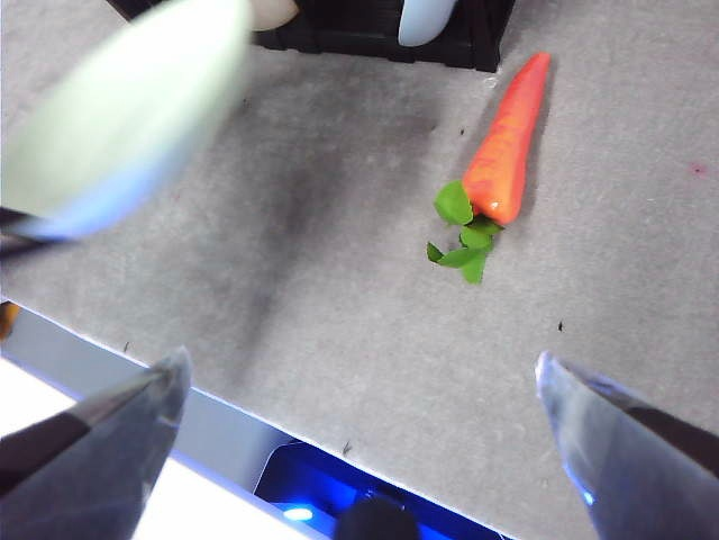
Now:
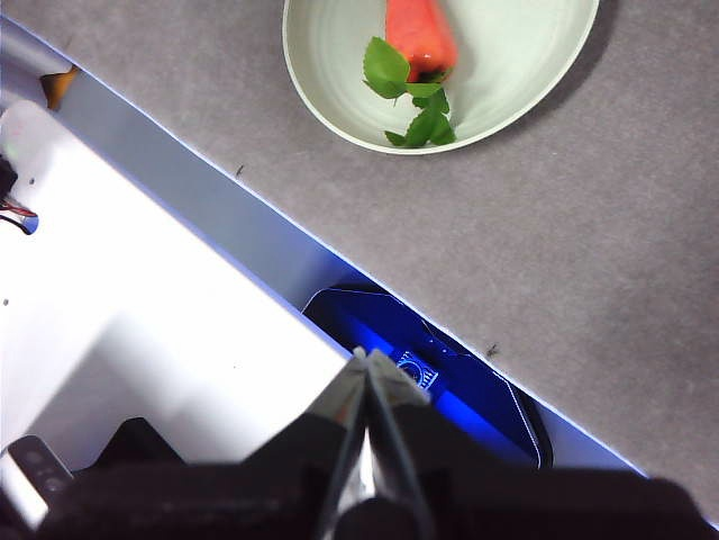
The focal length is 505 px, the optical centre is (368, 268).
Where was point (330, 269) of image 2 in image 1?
hidden
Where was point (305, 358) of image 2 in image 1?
[196, 501]
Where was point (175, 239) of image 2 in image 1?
hidden
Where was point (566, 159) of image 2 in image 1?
[371, 277]
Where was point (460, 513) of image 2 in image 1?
on the gripper
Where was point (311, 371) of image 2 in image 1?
[203, 512]
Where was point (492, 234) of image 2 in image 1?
[329, 348]
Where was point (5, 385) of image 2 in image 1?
out of view
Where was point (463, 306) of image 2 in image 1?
[317, 415]
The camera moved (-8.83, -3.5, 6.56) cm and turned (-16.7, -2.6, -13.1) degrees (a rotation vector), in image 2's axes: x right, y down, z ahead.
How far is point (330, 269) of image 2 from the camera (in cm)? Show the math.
Same point in image 1: hidden, so can't triangulate
Depth by eye: about 118.6 cm
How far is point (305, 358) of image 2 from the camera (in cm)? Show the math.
Same point in image 1: (196, 501)
Lens distortion: small
Corrected for the turn = (196, 501) rotated by (16.7, 2.6, 13.1) degrees = (205, 301)
Disparity in x = 205 - 305 = -100 px
Pixels from centre = 205 - 368 = -163 px
Depth = (focal length * move right - pixels from centre * move ahead) / disparity = (505 * (-8.83) - (-163) * 6.56) / (-100) = (-4459.15 - (-1069.28)) / (-100) = -3389.87 / (-100) = 33.9 cm
